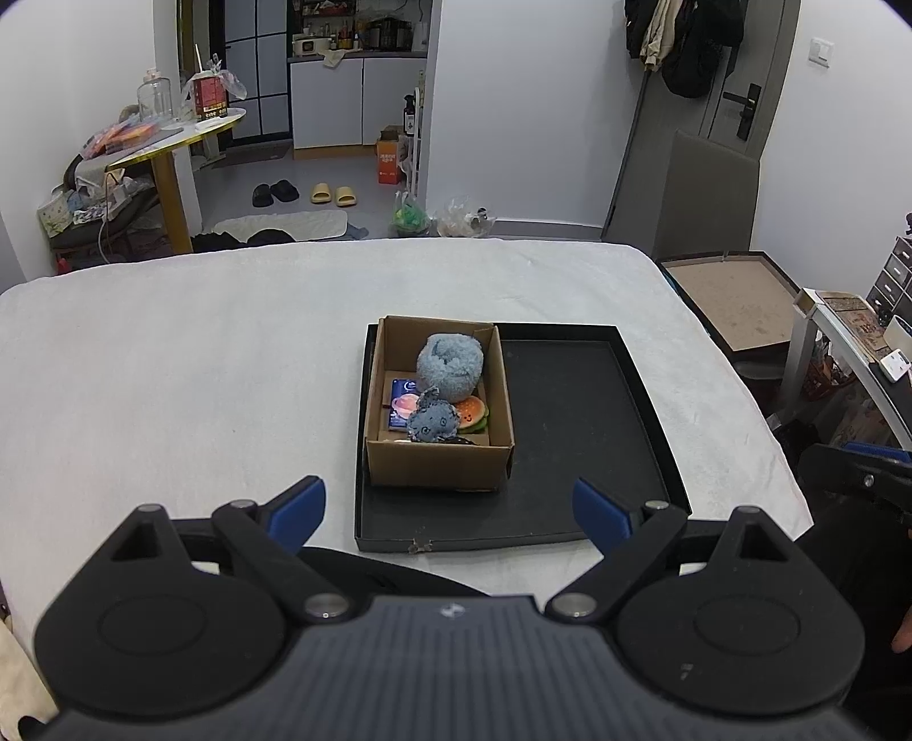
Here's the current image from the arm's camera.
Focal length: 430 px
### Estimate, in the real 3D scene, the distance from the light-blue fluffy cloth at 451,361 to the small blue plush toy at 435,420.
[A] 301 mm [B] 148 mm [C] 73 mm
C

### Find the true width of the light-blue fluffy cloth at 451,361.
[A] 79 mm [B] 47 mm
A

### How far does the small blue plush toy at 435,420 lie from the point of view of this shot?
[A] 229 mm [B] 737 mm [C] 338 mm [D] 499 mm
D

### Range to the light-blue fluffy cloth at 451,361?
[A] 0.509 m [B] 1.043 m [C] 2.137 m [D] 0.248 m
A

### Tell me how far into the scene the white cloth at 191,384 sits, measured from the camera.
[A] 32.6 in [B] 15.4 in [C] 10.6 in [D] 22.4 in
D

